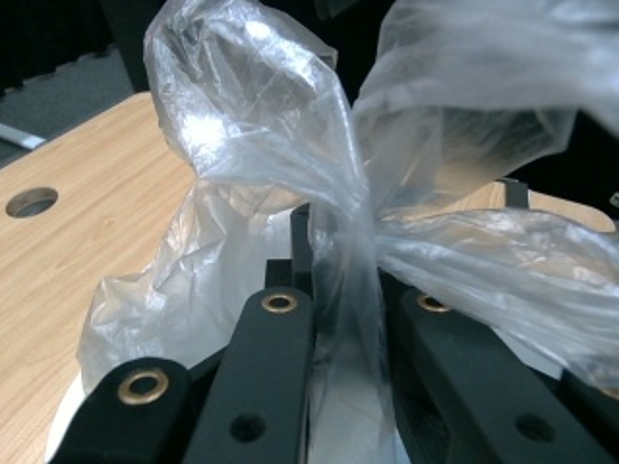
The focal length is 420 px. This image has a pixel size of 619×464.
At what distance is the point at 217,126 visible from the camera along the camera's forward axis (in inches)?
4.34

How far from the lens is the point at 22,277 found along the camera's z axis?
344 mm

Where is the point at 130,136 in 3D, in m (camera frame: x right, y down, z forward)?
(-0.221, -0.118, 0.511)

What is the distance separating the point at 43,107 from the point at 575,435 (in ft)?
7.84

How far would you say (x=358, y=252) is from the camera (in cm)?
8.4

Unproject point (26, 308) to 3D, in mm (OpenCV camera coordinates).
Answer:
(-222, 60, 320)

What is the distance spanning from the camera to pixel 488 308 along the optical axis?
0.07m

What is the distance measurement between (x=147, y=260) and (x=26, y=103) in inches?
84.50

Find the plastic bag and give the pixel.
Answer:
(275,145)

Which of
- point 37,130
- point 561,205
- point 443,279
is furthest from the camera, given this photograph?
point 37,130

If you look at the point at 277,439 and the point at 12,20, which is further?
the point at 12,20

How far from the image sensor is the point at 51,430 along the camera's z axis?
253 mm

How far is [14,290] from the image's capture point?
0.33 metres

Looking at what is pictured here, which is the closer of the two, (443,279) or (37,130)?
(443,279)

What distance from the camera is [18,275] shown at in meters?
0.34

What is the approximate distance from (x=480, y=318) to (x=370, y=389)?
0.091 ft

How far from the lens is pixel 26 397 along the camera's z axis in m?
0.27

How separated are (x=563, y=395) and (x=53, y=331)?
1.108 ft
